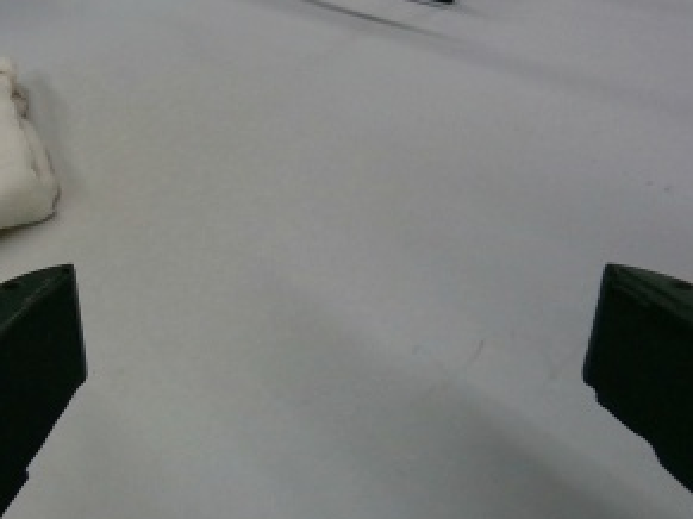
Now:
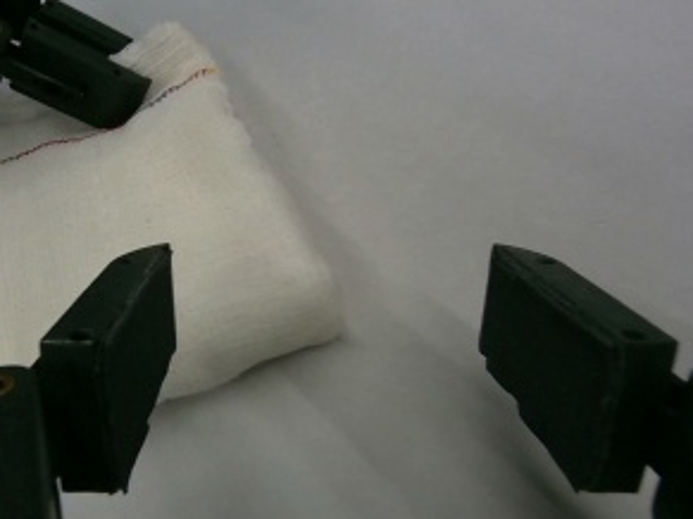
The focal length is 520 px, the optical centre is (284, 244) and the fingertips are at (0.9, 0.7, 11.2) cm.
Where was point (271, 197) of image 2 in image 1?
[18, 140]
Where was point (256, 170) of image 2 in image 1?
[12, 126]
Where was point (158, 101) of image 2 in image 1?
out of view
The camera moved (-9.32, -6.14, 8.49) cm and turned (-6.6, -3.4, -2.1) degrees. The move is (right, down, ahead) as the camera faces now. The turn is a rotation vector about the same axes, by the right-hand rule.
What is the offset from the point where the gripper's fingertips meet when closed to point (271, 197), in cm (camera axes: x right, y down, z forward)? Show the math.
Same point in image 1: (18, 140)
Lens distortion: small
With the camera's turn undone = (18, 140) rotated by (6.6, 3.4, 2.1) degrees = (53, 71)
Parallax in x = 53 − 271 = -218 px
Pixels from centre = 53 − 284 = -231 px
Depth = (focal length × move right − pixels from centre × move ahead) ÷ parallax = (520 × (-9.32) − (-231) × 8.49) ÷ (-218) = (-4846.4 − (-1961.19)) ÷ (-218) = -2885.21 ÷ (-218) = 13.2 cm
Right of the camera = (x − centre x) × depth ÷ focal length = (271 − 284) × 13.2 ÷ 520 = -0.3 cm
Down from the camera = (y − centre y) × depth ÷ focal length = (197 − 244) × 13.2 ÷ 520 = -1.2 cm
Offset = (right, down, depth) − fingertips = (-0.3, -1.2, 13.2) − (0.9, 0.7, 11.2) = (-1.2, -1.9, 2.0) cm
Would closing now pinch that exact spot? no
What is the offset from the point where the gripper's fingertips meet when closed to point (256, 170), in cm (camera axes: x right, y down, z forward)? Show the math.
Same point in image 1: (12, 126)
Lens distortion: small
With the camera's turn undone = (12, 126) rotated by (6.6, 3.4, 2.1) degrees = (47, 56)
Parallax in x = 47 − 256 = -209 px
Pixels from centre = 47 − 284 = -237 px
Depth = (focal length × move right − pixels from centre × move ahead) ÷ parallax = (520 × (-9.32) − (-237) × 8.49) ÷ (-209) = (-4846.4 − (-2012.13)) ÷ (-209) = -2834.27 ÷ (-209) = 13.6 cm
Right of the camera = (x − centre x) × depth ÷ focal length = (256 − 284) × 13.6 ÷ 520 = -0.7 cm
Down from the camera = (y − centre y) × depth ÷ focal length = (170 − 244) × 13.6 ÷ 520 = -1.9 cm
Offset = (right, down, depth) − fingertips = (-0.7, -1.9, 13.6) − (0.9, 0.7, 11.2) = (-1.6, -2.6, 2.4) cm
Would closing now pinch that exact spot? no
